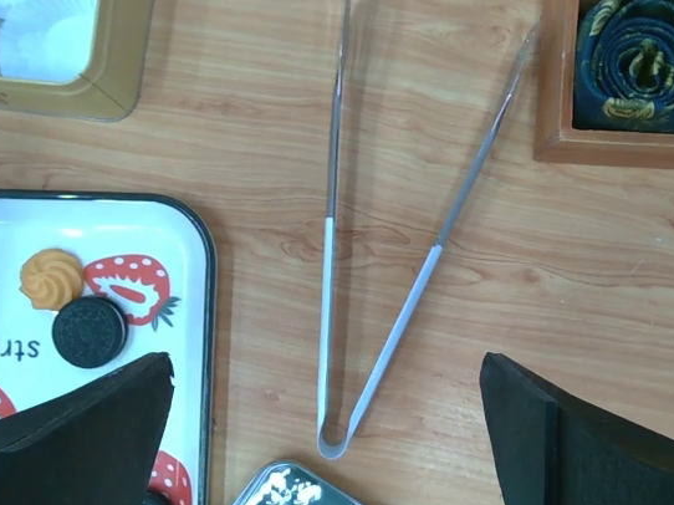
Going 400 mm along the direction the fingers point: short of the tray at 148,236 still?
no
how much left or right till im lined up with the tray at 148,236
(in mm) Use a full sentence.
The sideways correction needed to align the end effector with the tray at 148,236 is 123 mm to the left.
